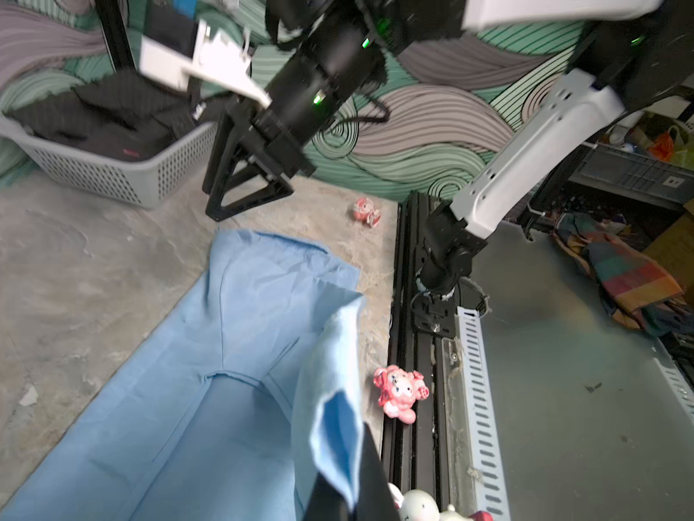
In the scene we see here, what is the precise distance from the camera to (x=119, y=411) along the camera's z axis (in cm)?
30.2

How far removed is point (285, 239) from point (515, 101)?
1.788 feet

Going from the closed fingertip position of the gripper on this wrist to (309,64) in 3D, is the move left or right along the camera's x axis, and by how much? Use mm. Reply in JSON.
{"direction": "left", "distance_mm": 30}

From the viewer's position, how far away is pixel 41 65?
546 millimetres

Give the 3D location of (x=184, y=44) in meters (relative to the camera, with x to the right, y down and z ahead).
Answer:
(-0.113, -0.140, 0.206)

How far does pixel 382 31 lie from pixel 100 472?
44.5cm

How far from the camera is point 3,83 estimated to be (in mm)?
499

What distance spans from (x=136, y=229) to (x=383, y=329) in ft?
1.477

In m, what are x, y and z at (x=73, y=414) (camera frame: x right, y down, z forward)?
(-0.298, 0.157, 0.311)

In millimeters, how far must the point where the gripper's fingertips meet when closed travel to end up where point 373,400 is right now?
314

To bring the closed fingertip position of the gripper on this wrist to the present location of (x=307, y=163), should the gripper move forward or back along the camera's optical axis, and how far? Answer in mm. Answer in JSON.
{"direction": "forward", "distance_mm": 161}

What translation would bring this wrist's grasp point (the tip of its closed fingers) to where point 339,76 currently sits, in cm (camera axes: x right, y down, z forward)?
(-0.6, -19.8, 15.7)

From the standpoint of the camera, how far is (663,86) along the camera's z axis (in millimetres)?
282

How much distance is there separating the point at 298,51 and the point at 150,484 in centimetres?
39.0

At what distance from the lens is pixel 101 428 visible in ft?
0.952

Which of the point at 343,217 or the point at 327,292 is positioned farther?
the point at 343,217

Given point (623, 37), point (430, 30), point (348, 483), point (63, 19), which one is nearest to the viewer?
point (348, 483)

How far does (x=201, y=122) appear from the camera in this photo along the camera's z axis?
0.575 m

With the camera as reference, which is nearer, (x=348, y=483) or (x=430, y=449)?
(x=348, y=483)

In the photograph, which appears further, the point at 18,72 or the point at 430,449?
the point at 18,72

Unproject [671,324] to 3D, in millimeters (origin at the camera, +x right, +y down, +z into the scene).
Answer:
(616, 113, 551)

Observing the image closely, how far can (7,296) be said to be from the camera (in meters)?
0.384

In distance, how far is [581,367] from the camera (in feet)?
1.582

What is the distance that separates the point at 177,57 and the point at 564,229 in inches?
32.70

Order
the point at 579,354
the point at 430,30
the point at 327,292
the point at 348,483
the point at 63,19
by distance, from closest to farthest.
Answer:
the point at 348,483 < the point at 430,30 < the point at 327,292 < the point at 579,354 < the point at 63,19

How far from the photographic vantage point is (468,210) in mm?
392

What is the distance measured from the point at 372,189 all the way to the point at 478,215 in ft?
1.425
